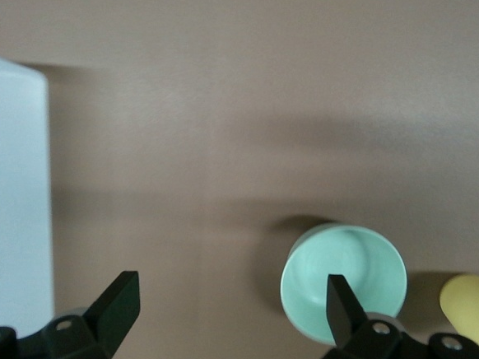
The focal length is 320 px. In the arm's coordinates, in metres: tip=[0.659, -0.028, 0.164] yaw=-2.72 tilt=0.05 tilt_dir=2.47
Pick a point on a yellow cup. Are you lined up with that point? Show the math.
Yellow cup: at (478, 307)
Going straight down, the gripper lands at: (240, 209)
Gap right in the picture: about 0.222 m
Gap up in the picture: about -0.086 m
Picture right, in the arm's axes = (cos(yaw), sin(yaw)) = (cos(-2.72), sin(-2.72)) = (-0.912, -0.409)
Picture up, in the arm's axes = (-sin(yaw), cos(yaw)) = (0.409, -0.912)
Move = gap right * picture right + gap up * picture up = 0.222 * (-0.912, -0.409) + (-0.086) * (0.409, -0.912) = (-0.238, -0.012) m
Target = tip + move = (0.659, -0.028) + (-0.238, -0.012) = (0.421, -0.040) m
Distance to move = sqrt((-0.238)^2 + (-0.012)^2) = 0.238 m
Lined up (within 0.02 m)? 0.238 >= 0.02, so no
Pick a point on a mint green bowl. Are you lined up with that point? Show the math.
Mint green bowl: at (355, 253)
Going straight down, the gripper lands at: (240, 209)
Gap right in the picture: about 0.122 m
Gap up in the picture: about -0.049 m
Picture right, in the arm's axes = (cos(yaw), sin(yaw)) = (cos(-2.72), sin(-2.72)) = (-0.912, -0.409)
Picture up, in the arm's axes = (-sin(yaw), cos(yaw)) = (0.409, -0.912)
Move = gap right * picture right + gap up * picture up = 0.122 * (-0.912, -0.409) + (-0.049) * (0.409, -0.912) = (-0.131, -0.005) m
Target = tip + move = (0.659, -0.028) + (-0.131, -0.005) = (0.528, -0.033) m
Distance to move = sqrt((-0.131)^2 + (-0.005)^2) = 0.131 m
Lined up (within 0.02 m)? 0.131 >= 0.02, so no
